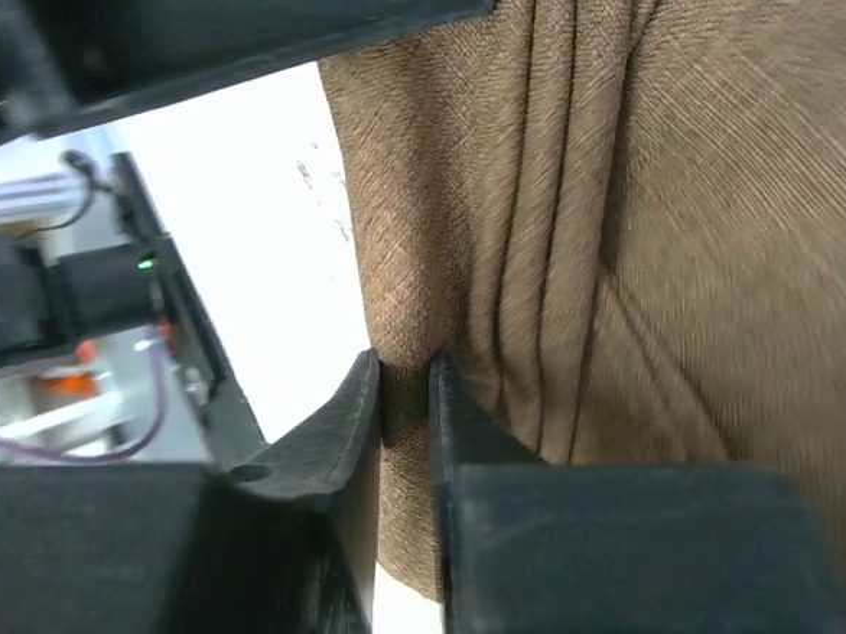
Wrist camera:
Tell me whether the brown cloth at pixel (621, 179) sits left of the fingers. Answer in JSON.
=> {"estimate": false}
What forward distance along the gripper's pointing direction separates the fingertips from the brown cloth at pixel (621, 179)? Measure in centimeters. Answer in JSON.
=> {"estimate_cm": 1.5}
